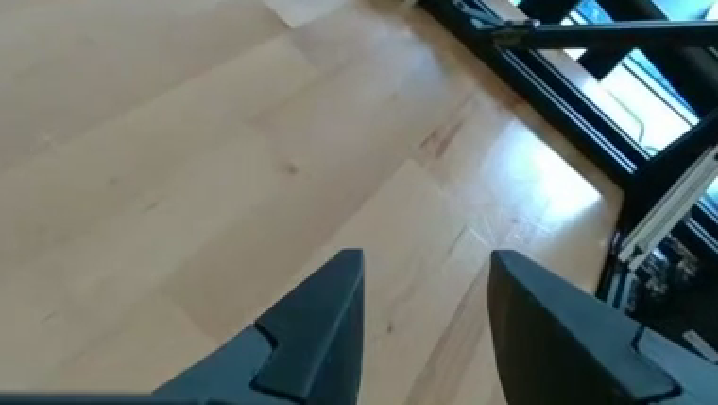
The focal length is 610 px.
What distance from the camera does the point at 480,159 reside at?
0.535 meters

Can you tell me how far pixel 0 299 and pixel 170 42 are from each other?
0.699ft

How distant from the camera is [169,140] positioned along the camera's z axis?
1.217ft

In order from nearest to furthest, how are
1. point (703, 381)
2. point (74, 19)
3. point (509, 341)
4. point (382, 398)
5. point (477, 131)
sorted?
point (703, 381)
point (509, 341)
point (382, 398)
point (74, 19)
point (477, 131)

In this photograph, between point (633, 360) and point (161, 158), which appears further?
point (161, 158)

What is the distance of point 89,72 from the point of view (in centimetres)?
36.9

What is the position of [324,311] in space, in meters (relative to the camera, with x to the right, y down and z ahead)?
(-0.004, 0.014, 0.079)

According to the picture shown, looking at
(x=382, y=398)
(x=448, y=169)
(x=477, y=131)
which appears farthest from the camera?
(x=477, y=131)

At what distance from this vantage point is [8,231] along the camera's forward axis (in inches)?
11.49

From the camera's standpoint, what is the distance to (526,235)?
50.4cm

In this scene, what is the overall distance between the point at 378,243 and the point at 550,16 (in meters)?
0.724

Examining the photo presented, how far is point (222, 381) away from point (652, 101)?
2.952 ft

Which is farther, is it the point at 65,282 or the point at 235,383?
the point at 65,282

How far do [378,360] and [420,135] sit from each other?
21.3 cm

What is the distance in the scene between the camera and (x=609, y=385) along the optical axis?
2.48 inches

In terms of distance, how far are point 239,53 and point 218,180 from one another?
0.406 feet

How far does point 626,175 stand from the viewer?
0.632 meters

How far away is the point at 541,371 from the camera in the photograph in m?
0.081

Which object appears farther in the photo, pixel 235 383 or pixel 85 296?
pixel 85 296

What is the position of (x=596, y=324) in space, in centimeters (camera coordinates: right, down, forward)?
(2.9, 1.5, 7.5)

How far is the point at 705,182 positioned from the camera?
1.827 feet

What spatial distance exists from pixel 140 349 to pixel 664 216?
47.0 cm

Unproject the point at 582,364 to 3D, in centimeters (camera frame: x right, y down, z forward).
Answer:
(2.5, 1.8, 6.8)
